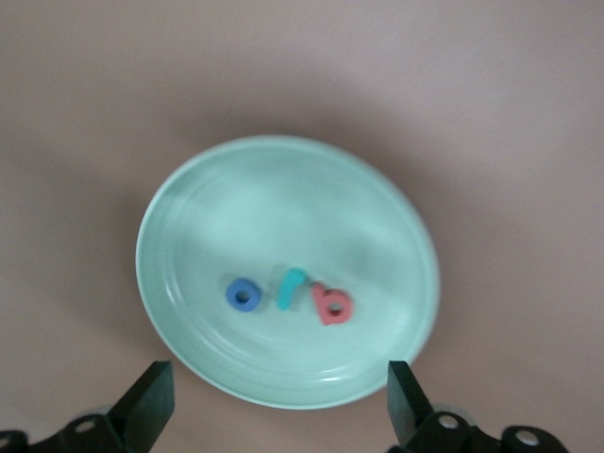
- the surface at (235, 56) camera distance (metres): 0.218
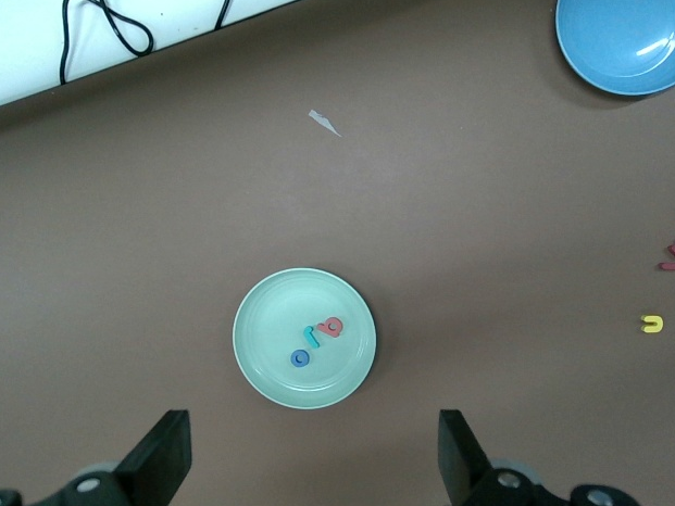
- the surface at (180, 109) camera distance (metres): 0.590
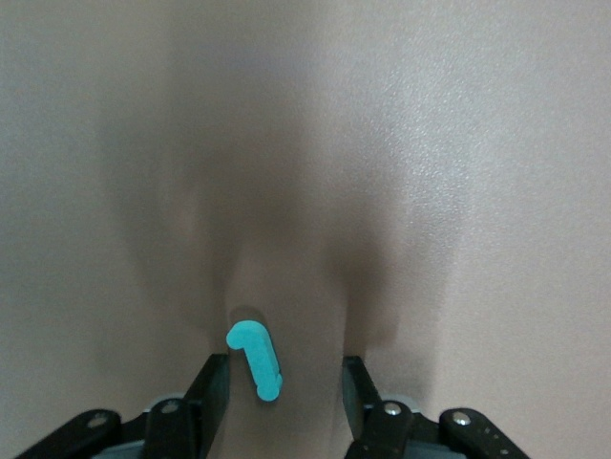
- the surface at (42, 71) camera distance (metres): 0.148
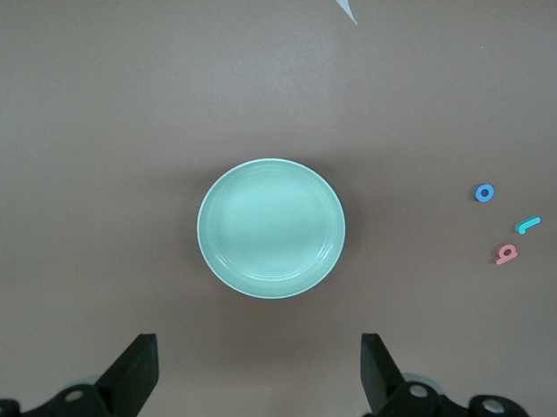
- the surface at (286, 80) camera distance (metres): 0.436
